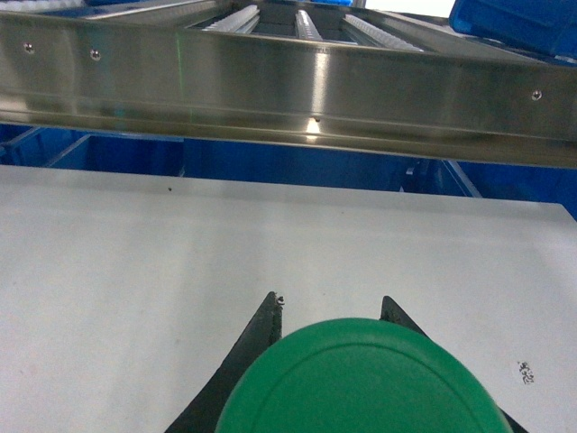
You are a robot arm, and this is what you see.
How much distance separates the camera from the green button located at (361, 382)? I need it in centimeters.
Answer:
approx. 6.6 centimeters
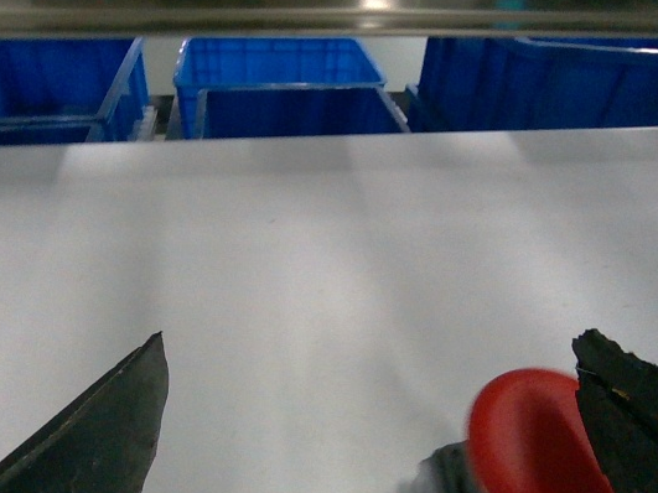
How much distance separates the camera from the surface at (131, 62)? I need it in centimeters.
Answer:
approx. 101.3 centimeters
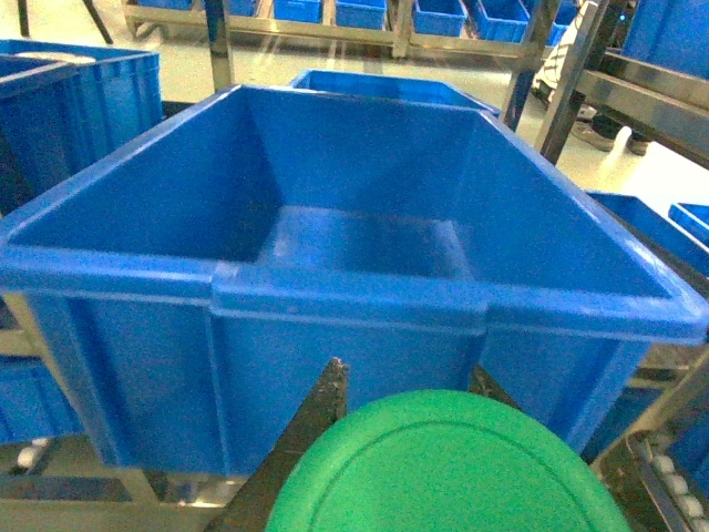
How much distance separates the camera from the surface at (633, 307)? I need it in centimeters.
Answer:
approx. 20.6 centimeters
